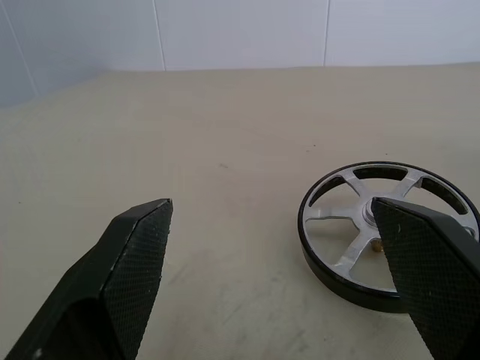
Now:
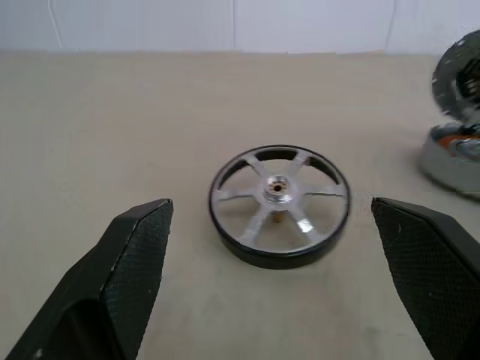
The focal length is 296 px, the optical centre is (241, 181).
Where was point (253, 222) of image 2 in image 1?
[350, 249]
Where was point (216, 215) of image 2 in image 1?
[306, 236]
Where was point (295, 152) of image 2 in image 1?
[405, 171]
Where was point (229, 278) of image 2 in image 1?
[318, 311]
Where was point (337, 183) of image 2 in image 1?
[464, 212]
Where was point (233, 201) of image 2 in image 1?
[327, 221]
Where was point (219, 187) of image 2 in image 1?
[310, 205]
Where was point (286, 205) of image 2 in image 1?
hidden
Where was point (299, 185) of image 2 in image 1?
hidden
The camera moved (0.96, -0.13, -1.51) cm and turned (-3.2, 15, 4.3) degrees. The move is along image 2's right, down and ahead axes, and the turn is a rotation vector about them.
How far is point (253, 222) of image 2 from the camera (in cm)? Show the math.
In image 1: (350, 249)
Lens distortion: small
Without the rotation = (350, 249) rotated by (3.2, -15, -4.3) degrees = (271, 223)
Disparity in x = 271 - 253 = 18 px
Pixels from centre = 271 - 241 = 30 px
Depth = (focal length * move right - pixels from centre * move ahead) / disparity = (296 * 0.96 - 30 * (-1.51)) / 18 = (284.16 - (-45.3)) / 18 = 329.46 / 18 = 18.3 cm
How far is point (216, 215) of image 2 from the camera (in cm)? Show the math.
In image 1: (306, 236)
Lens distortion: small
Without the rotation = (306, 236) rotated by (3.2, -15, -4.3) degrees = (231, 216)
Disparity in x = 231 - 216 = 15 px
Pixels from centre = 231 - 241 = -10 px
Depth = (focal length * move right - pixels from centre * move ahead) / disparity = (296 * 0.96 - (-10) * (-1.51)) / 15 = (284.16 - 15.1) / 15 = 269.06 / 15 = 17.9 cm
